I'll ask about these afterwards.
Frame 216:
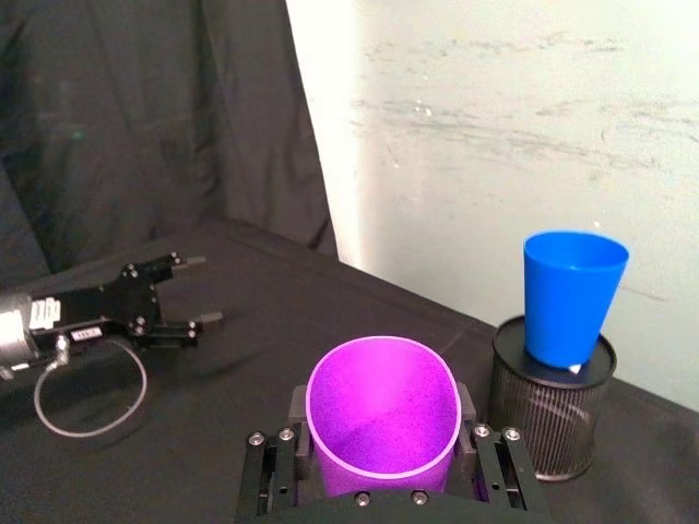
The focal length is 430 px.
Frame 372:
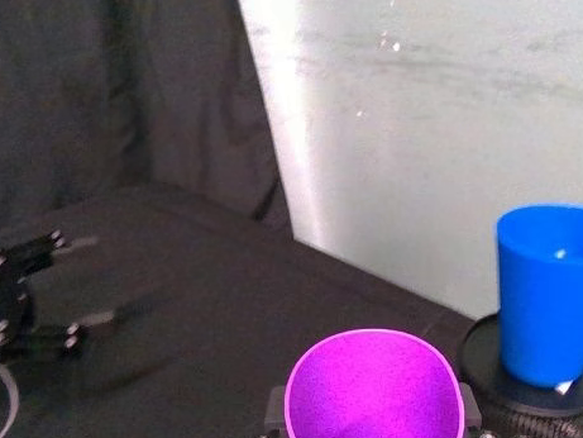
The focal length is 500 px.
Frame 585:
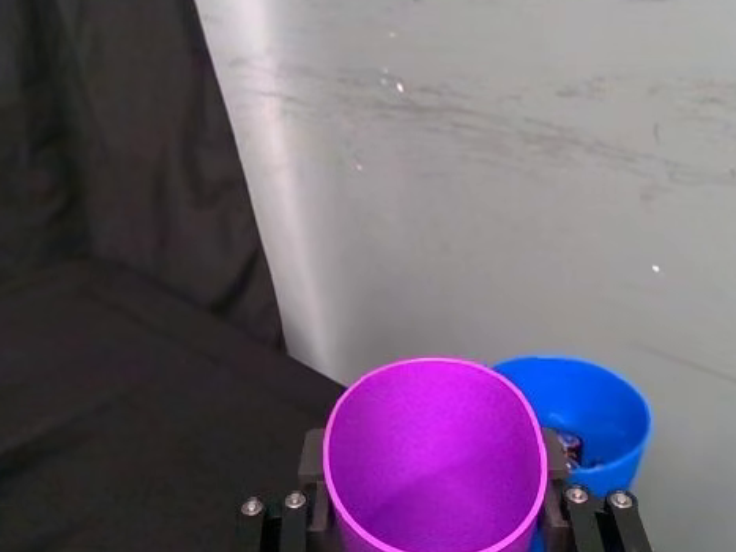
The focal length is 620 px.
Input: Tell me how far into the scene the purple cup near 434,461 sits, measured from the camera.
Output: approx. 17.4 cm
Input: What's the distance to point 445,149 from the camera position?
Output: approx. 70.3 cm
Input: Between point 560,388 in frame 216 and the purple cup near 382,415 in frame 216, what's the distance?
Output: approx. 16.6 cm
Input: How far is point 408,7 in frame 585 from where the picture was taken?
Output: approx. 66.2 cm
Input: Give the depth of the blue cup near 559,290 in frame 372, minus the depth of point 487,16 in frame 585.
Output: -38.3 cm
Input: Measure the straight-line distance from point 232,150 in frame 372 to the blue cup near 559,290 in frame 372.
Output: approx. 74.7 cm
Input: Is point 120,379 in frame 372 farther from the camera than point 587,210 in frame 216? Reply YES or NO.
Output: NO
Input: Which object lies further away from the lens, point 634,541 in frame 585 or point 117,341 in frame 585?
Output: point 117,341 in frame 585
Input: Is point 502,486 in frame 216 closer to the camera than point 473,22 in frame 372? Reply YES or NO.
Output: YES
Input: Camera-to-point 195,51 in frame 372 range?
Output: approx. 83.9 cm
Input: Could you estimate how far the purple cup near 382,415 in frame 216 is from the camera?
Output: approx. 17.4 cm
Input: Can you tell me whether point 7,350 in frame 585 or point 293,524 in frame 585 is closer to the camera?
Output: point 293,524 in frame 585
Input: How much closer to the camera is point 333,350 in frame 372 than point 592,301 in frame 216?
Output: 10.5 cm
